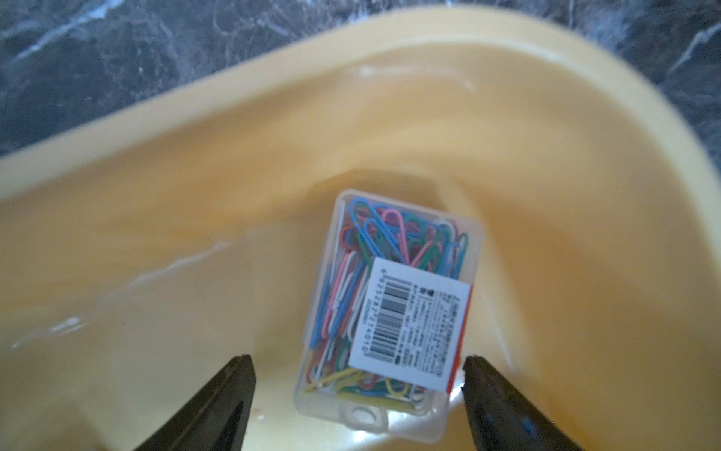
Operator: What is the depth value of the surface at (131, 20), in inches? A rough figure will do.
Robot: 4 in
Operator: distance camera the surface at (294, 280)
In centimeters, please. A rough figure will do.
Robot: 10 cm
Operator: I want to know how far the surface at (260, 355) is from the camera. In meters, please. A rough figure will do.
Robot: 0.10 m
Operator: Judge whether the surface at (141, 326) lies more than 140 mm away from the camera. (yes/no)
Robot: no
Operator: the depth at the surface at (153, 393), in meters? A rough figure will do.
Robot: 0.10 m
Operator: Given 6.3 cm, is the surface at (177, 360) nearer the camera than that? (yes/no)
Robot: no
